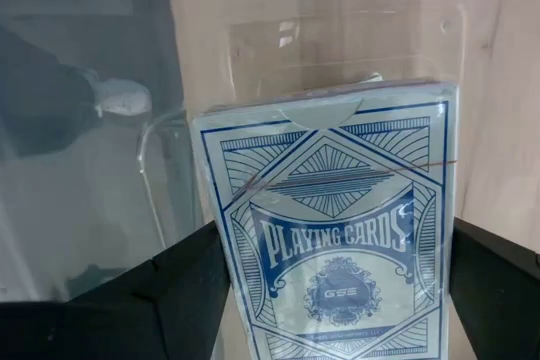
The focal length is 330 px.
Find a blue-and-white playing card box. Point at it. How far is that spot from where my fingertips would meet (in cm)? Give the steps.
Where the fingertips would meet: at (341, 233), depth ~ 10.9 cm
Blue-and-white playing card box: at (326, 163), depth ~ 8.2 cm
Forward = object depth - fingertip depth = 8.2 - 10.9 = -2.7 cm
Right of the fingertips ~ -0.6 cm
Down from the fingertips ~ -2.2 cm
Distance = sqrt(forward**2 + right**2 + down**2) = sqrt((-2.7)**2 + (-0.6)**2 + (-2.2)**2) = 3.5 cm
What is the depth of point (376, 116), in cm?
7.8
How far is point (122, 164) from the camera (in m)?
0.203
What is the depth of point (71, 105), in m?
0.191
